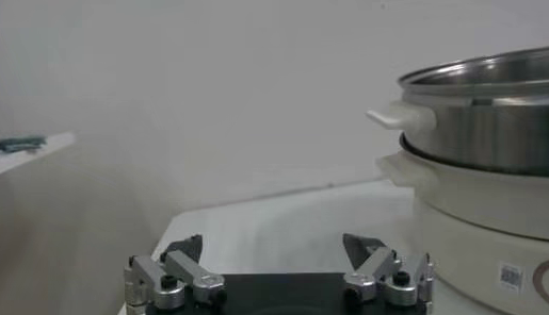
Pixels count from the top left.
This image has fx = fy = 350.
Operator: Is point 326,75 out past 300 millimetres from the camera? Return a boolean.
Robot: True
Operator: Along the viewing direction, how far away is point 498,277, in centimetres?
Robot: 31.1 centimetres
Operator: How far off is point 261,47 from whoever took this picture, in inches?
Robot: 25.1 inches
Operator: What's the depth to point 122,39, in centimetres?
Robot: 62.2 centimetres
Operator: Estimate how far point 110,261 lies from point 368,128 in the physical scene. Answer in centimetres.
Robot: 61.5 centimetres
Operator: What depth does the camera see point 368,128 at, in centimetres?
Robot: 68.9 centimetres
